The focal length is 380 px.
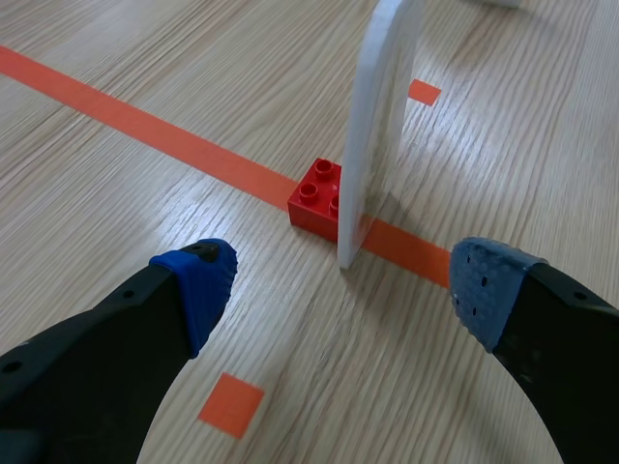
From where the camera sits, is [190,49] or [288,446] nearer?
[288,446]

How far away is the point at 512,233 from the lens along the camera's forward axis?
0.196m

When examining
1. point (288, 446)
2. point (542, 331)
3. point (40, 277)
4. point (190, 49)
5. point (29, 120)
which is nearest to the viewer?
point (542, 331)

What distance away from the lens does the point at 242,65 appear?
10.13 inches

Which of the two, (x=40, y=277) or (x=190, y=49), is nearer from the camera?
(x=40, y=277)

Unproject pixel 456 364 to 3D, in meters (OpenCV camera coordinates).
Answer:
(0.062, 0.054, 0.163)

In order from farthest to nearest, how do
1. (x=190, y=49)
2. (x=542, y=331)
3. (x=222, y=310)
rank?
(x=190, y=49) → (x=222, y=310) → (x=542, y=331)

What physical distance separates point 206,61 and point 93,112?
80mm

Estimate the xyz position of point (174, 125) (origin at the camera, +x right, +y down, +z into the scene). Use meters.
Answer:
(-0.083, -0.070, 0.229)

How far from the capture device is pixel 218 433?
0.489 feet

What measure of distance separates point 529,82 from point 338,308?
209 mm

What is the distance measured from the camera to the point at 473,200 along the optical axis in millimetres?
206

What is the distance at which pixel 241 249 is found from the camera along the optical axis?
189 mm

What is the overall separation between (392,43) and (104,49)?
9.60 inches

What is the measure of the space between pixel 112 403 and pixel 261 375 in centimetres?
8.7

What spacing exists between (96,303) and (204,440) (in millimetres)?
80

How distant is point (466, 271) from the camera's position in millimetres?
118

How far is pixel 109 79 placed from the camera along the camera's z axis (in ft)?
0.812

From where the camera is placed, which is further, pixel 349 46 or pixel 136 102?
pixel 349 46

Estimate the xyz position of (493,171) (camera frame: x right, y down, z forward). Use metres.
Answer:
(0.103, -0.039, 0.216)

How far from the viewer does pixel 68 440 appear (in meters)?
0.068

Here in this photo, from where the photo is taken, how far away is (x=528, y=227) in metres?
0.198
